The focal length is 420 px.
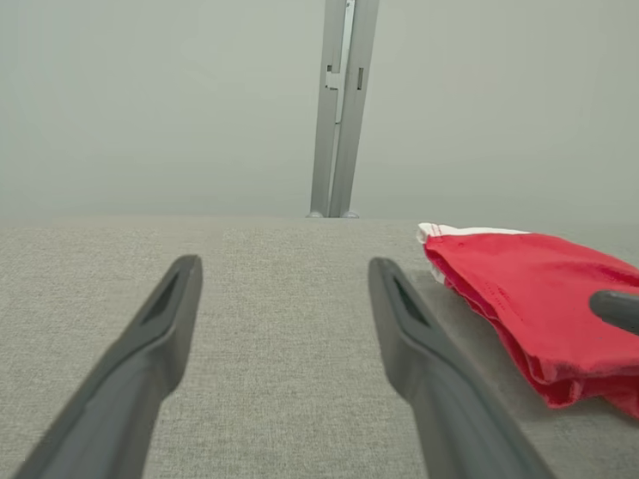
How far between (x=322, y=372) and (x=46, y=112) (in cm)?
67.6

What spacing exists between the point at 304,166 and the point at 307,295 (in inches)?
18.72

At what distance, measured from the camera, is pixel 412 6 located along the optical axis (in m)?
0.68

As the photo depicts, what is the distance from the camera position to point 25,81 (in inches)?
24.79

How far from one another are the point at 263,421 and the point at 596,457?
185 mm

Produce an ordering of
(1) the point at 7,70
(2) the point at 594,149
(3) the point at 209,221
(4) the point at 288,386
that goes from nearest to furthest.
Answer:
(4) the point at 288,386
(3) the point at 209,221
(1) the point at 7,70
(2) the point at 594,149

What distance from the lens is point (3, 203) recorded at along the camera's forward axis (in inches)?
28.31

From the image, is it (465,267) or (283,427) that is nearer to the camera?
(283,427)

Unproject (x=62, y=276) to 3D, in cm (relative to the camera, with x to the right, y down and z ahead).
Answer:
(-22.2, 3.2, 33.6)

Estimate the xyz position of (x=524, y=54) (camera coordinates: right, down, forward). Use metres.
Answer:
(0.340, -0.310, 0.737)

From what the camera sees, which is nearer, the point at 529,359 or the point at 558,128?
the point at 529,359

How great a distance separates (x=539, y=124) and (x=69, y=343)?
828 mm

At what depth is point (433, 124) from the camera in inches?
30.35

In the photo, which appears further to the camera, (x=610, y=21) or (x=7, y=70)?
(x=610, y=21)

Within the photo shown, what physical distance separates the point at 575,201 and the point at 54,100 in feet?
3.27

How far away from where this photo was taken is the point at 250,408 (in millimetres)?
240

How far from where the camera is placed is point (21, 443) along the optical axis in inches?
8.01

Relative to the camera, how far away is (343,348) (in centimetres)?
28.8

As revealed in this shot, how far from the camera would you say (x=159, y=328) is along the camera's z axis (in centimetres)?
7.5

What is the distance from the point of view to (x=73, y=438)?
54 mm

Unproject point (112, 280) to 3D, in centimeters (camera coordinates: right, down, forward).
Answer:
(-17.5, 3.4, 33.5)

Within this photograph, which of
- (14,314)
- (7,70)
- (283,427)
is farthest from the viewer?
(7,70)

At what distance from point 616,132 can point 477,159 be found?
26.4 cm
